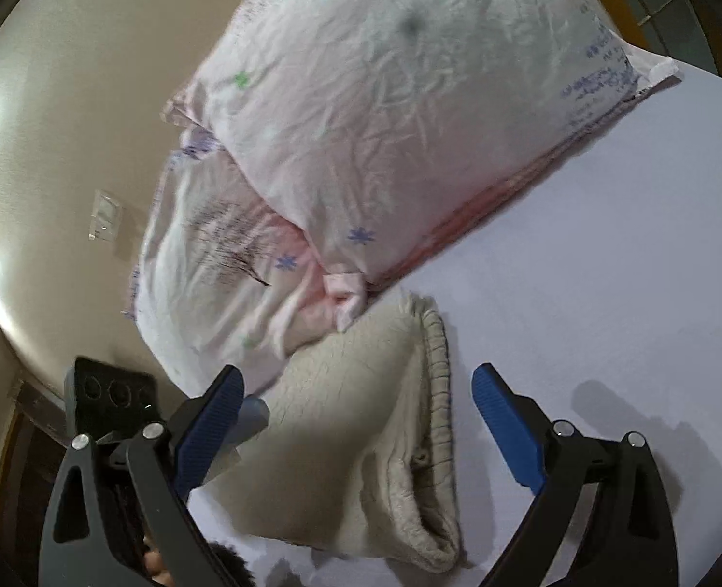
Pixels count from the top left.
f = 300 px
distance from camera to point [363, 126] in millimeters? No need to be exact. Tell me briefly.
The distance between the lens and point [363, 126] is 214 mm.
Answer this for the image: point [445, 341] closer to the camera than point [266, 273]?
yep
Camera distance of point [298, 202] in millimeters? No need to be exact. Tell me briefly.
The camera depth at point [298, 202] is 284 mm.
Is point [501, 74] set back farther from the camera than point [154, 239]?
nope
How far away from the viewer does point [551, 106] sit in millimeters? No need to be exact. Use a full sentence.
From where the picture was taken, point [551, 106] is about 169 mm away.
how far is point [298, 202] from point [445, 341] in real life
In millimeters, please. No need to be exact. Tell me briefly.
The straight-line distance between point [445, 341] and point [298, 202] is 192 mm.
Can you measure point [551, 106] to point [266, 273] in millimeters? No need to be exact. Tell me briefly.
distance from point [551, 106] to point [266, 273] is roughly 367 mm
